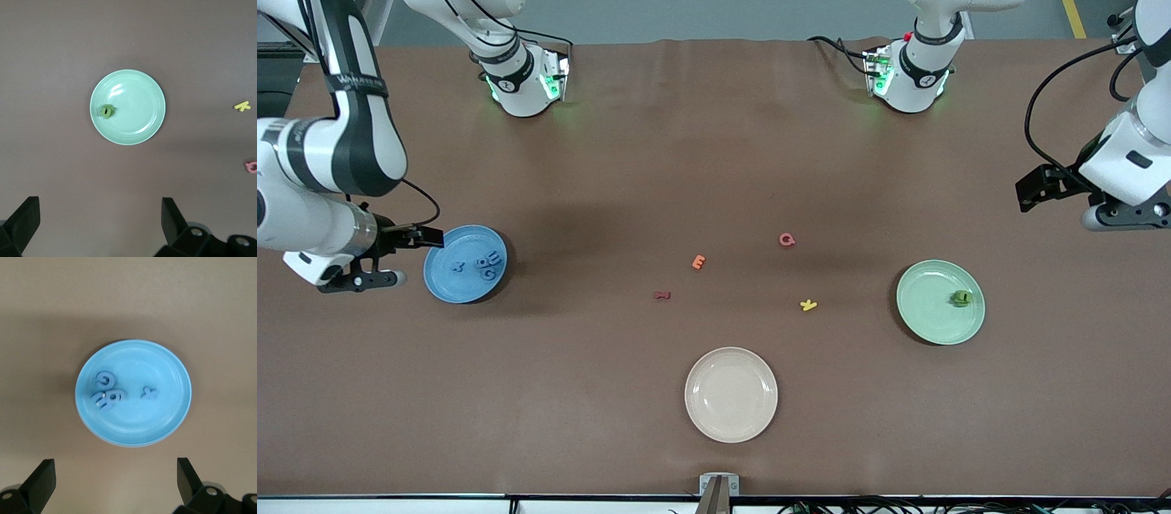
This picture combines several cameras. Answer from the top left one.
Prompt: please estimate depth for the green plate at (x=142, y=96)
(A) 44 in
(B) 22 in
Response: B

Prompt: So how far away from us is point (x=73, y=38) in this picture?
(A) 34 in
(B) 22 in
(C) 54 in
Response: B

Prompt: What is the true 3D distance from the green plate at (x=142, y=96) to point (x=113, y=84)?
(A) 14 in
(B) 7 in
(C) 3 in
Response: C

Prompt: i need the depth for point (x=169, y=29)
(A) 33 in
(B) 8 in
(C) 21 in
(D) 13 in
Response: C

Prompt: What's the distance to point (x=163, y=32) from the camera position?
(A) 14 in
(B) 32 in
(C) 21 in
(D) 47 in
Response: C

